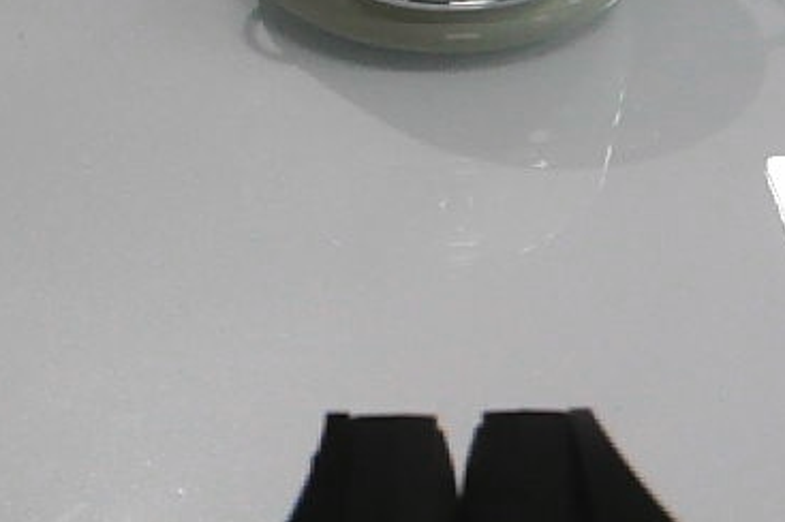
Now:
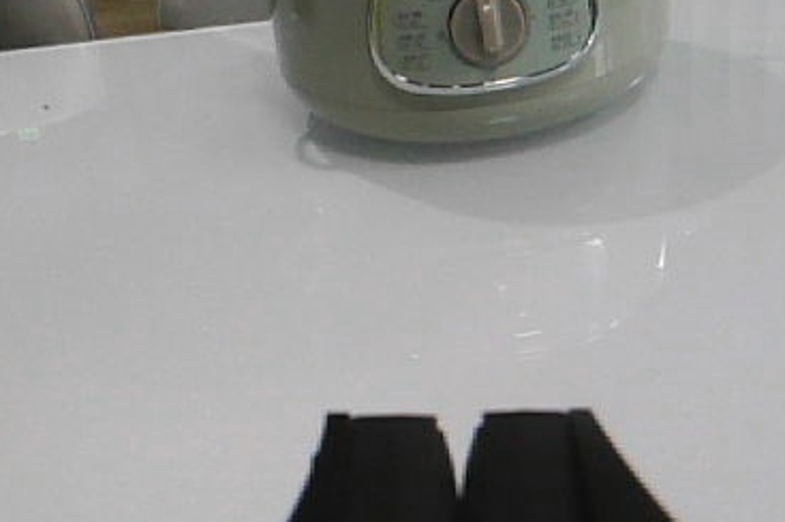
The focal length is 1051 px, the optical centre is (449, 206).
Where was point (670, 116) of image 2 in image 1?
[636, 45]
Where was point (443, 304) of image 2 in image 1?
[386, 244]
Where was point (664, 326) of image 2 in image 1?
[603, 299]
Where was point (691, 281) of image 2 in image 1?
[636, 249]
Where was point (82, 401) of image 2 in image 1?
[6, 311]
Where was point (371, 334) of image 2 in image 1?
[310, 270]
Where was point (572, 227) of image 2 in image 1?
[524, 168]
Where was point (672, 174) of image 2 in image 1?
[631, 117]
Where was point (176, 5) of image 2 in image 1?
out of view
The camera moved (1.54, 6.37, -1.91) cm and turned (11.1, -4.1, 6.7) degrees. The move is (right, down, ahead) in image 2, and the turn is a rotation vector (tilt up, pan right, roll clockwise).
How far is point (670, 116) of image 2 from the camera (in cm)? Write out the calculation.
Same point in image 1: (636, 45)
Lens distortion: small
Without the rotation = (636, 45) rotated by (-11.1, 4.1, -6.7) degrees = (704, 224)
Parallax in y = 224 − 116 = 108 px
Pixels from centre = 224 − 206 = 18 px
Depth = (focal length × move down − pixels from centre × move ahead) / parallax = (1051 × 6.37 − 18 × (-1.91)) / 108 = (6694.87 − (-34.38)) / 108 = 6729.25 / 108 = 62.3 cm
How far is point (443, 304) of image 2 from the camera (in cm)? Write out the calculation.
Same point in image 1: (386, 244)
Lens distortion: small
Without the rotation = (386, 244) rotated by (-11.1, 4.1, -6.7) degrees = (478, 454)
Parallax in y = 454 − 304 = 150 px
Pixels from centre = 454 − 206 = 248 px
Depth = (focal length × move down − pixels from centre × move ahead) / parallax = (1051 × 6.37 − 248 × (-1.91)) / 150 = (6694.87 − (-473.68)) / 150 = 7168.55 / 150 = 47.8 cm
